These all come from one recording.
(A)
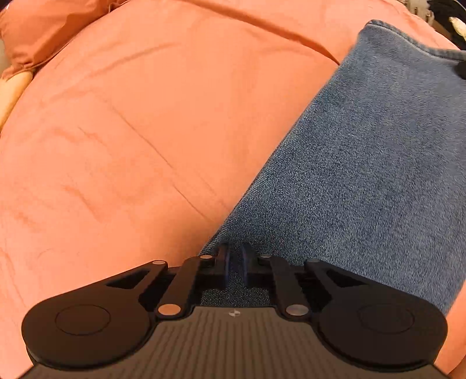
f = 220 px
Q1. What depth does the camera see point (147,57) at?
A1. approx. 212 millimetres

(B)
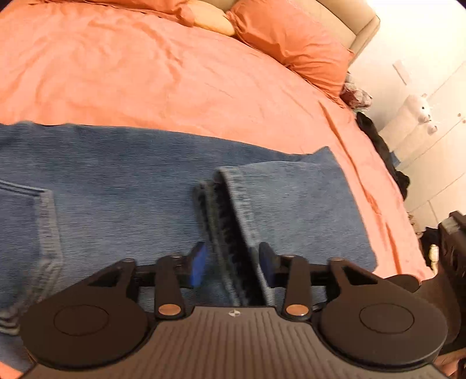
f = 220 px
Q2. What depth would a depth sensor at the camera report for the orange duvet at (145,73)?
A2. approx. 302 millimetres

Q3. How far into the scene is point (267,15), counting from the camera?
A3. approx. 636 millimetres

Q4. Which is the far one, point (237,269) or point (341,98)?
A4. point (341,98)

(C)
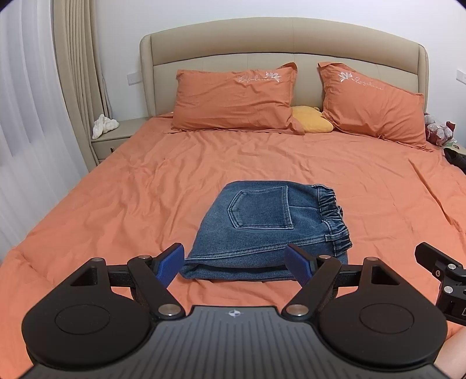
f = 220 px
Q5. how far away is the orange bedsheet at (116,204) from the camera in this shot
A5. approx. 620 millimetres

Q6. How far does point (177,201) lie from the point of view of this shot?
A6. approx. 615 millimetres

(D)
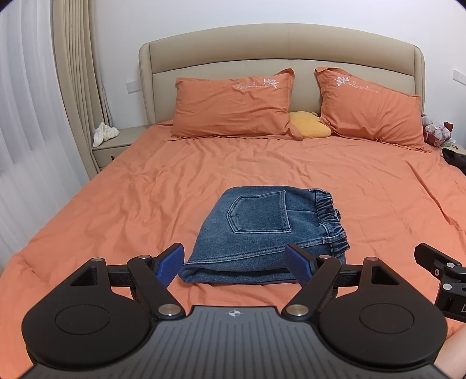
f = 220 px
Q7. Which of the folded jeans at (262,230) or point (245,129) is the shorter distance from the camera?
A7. the folded jeans at (262,230)

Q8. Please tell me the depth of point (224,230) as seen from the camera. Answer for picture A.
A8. approx. 137 millimetres

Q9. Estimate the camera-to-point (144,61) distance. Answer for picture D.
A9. approx. 1195 millimetres

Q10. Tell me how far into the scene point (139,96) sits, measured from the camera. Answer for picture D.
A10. approx. 1449 millimetres

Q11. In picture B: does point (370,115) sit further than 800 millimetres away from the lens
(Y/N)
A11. Y

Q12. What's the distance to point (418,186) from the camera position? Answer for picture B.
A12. approx. 1438 millimetres

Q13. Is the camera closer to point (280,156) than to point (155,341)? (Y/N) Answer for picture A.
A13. N

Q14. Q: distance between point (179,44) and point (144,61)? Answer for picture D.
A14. approx. 277 millimetres

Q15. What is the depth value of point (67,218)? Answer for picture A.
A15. approx. 161 millimetres

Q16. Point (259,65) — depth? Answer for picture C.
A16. approx. 1112 millimetres

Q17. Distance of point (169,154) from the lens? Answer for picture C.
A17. approx. 885 millimetres

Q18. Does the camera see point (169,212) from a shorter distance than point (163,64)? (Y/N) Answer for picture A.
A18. Y

